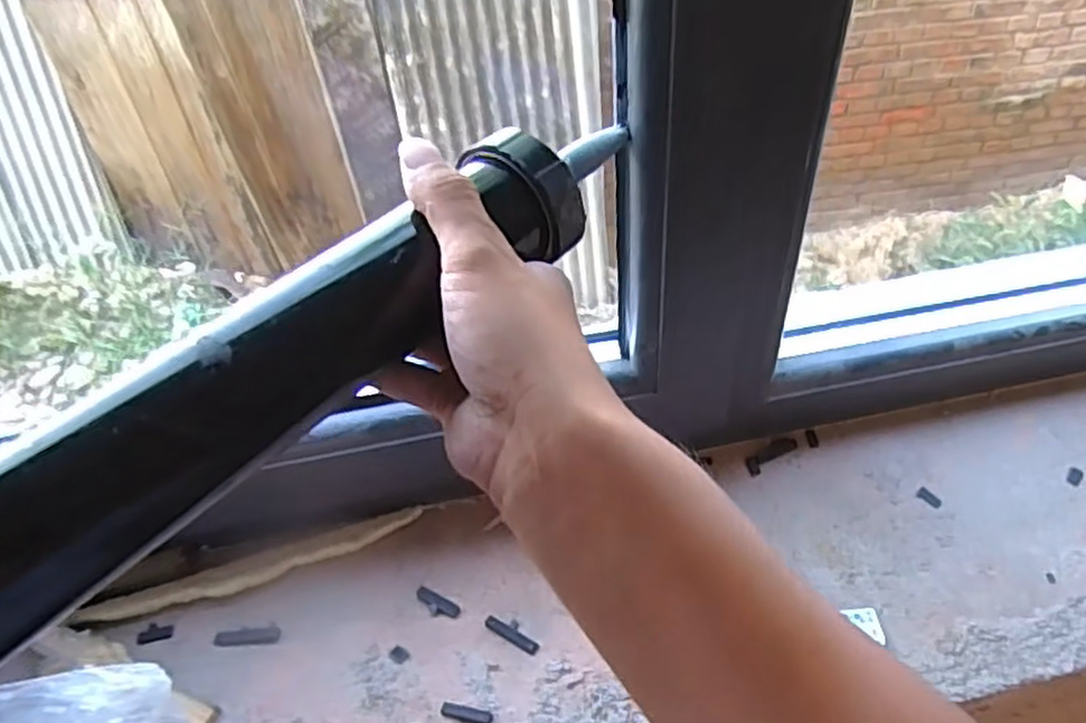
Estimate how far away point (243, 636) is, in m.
0.52
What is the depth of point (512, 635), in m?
0.51
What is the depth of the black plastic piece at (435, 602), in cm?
52.7
